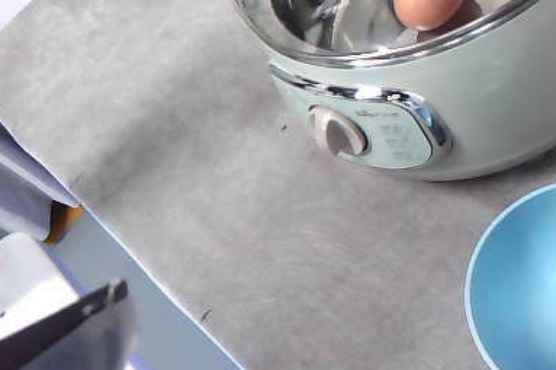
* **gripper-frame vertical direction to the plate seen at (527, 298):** down
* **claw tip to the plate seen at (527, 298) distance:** 9.5 inches
